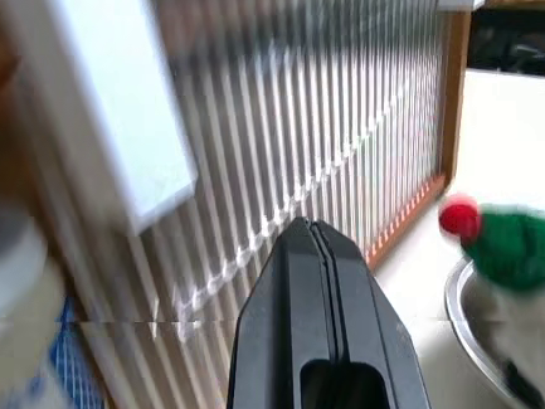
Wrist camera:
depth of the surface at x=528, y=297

Approx. 0.176 meters.

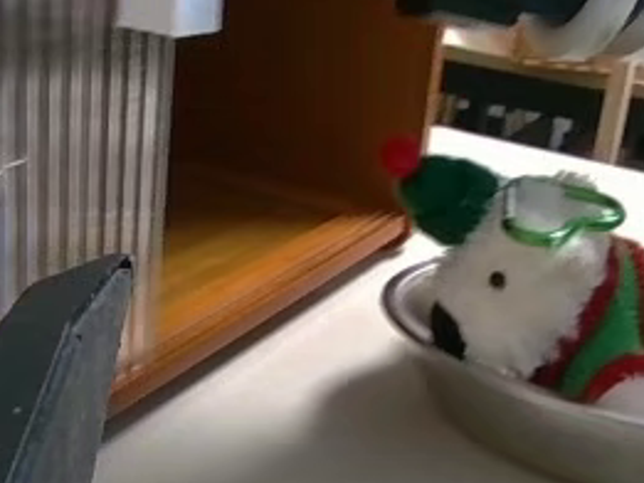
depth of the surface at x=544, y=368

Approx. 0.338 meters.

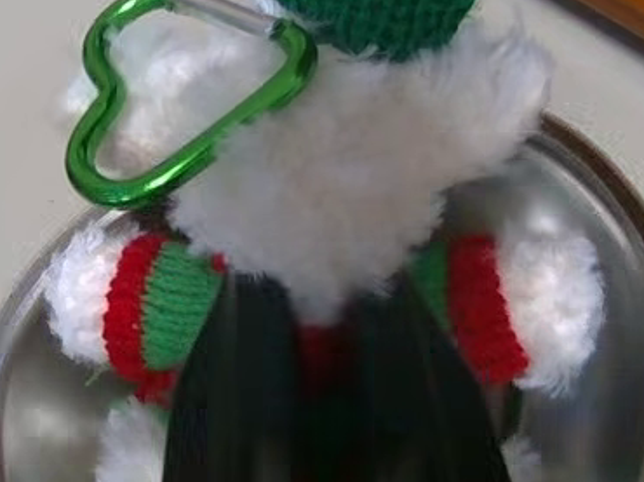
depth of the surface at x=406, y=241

Approx. 0.100 meters.

